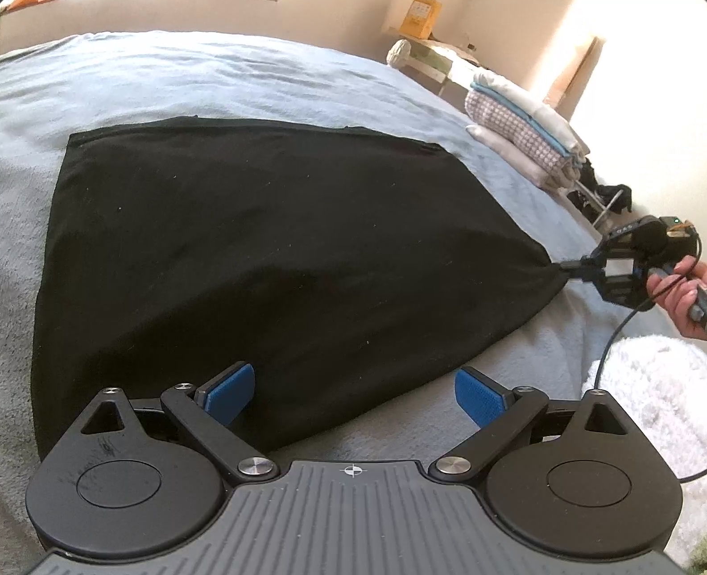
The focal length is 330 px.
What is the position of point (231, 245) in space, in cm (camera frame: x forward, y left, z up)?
(18.2, 6.9, 2.4)

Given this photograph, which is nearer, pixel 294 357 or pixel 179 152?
pixel 294 357

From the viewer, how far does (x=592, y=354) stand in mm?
268

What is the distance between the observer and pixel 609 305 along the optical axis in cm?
37.3

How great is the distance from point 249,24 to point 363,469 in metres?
1.762

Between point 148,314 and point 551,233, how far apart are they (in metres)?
0.505

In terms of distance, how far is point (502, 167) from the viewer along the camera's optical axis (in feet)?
1.838

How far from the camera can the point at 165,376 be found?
123 millimetres

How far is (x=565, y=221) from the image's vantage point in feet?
1.673

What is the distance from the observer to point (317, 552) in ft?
0.134

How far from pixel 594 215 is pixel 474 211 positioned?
133.3cm

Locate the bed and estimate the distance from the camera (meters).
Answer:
[220, 73], 0.401 meters

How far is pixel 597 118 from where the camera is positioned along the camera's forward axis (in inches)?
47.02

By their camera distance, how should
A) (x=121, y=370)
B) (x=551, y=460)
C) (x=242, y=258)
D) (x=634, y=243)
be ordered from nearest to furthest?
1. (x=551, y=460)
2. (x=121, y=370)
3. (x=242, y=258)
4. (x=634, y=243)

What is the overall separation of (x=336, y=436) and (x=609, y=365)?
0.243 meters

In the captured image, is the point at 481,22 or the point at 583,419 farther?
the point at 481,22

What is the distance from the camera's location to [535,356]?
231mm

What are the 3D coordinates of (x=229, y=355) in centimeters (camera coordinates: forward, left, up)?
(14.3, 5.6, -3.1)
